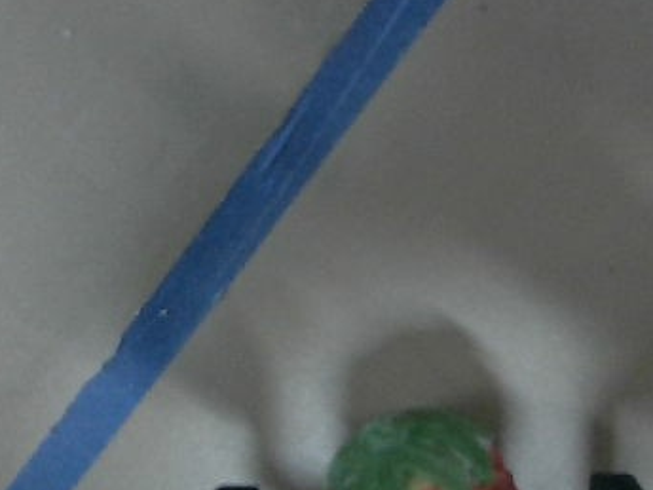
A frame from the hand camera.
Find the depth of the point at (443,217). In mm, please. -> Around 151 mm.
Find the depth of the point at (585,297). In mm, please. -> Around 151 mm.
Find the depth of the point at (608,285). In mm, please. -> Around 150 mm.
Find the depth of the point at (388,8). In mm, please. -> Around 144 mm.
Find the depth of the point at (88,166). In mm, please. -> Around 155 mm.
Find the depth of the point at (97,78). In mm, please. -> Around 152 mm.
